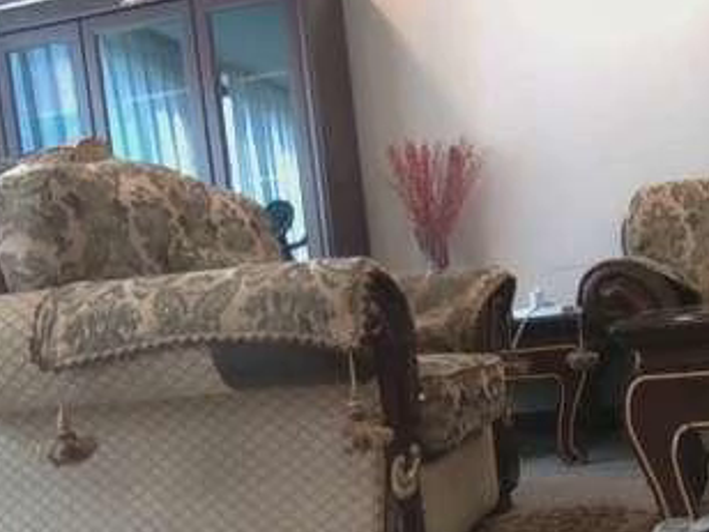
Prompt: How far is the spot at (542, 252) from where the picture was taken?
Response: The spot at (542, 252) sits about 378 cm away.

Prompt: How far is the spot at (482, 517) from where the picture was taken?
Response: The spot at (482, 517) sits about 216 cm away.

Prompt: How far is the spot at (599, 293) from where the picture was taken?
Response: The spot at (599, 293) sits about 279 cm away.

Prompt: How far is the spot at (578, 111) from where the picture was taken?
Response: The spot at (578, 111) sits about 375 cm away.

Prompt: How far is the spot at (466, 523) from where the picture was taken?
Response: The spot at (466, 523) sits about 202 cm away.

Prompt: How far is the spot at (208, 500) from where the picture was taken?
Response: The spot at (208, 500) sits about 172 cm away.

